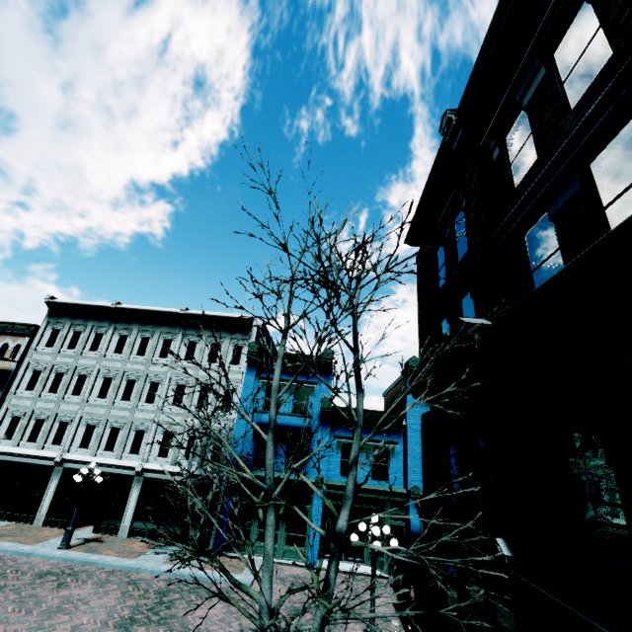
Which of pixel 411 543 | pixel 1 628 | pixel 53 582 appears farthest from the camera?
pixel 411 543

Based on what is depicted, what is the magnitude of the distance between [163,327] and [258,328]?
6.63 meters

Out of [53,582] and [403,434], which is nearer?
[53,582]

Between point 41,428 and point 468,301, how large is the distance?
25250mm

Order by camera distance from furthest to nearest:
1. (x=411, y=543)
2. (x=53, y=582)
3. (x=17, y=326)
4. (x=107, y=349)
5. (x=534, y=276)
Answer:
(x=17, y=326)
(x=107, y=349)
(x=411, y=543)
(x=53, y=582)
(x=534, y=276)

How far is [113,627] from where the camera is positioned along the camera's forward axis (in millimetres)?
9609

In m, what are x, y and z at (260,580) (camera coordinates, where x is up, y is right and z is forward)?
(-4.65, -0.98, 5.57)

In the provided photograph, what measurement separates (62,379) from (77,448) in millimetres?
4845

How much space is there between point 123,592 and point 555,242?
17.4 m

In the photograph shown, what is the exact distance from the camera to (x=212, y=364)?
2114cm

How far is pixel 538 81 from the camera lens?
21.0 ft

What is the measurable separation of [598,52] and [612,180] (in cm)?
232

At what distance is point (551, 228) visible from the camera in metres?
5.91

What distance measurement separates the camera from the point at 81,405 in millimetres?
20188

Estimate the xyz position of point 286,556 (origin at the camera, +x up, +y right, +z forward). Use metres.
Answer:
(-12.56, -1.52, 16.50)

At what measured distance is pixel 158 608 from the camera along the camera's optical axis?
10.9m

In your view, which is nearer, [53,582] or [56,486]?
[53,582]

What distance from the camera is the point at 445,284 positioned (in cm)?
1084

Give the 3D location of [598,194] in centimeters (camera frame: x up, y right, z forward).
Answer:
(187, 434, 485)

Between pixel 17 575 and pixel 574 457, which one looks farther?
pixel 17 575

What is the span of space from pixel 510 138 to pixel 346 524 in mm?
9298

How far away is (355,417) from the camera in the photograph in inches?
244

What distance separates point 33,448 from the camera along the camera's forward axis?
1941 centimetres
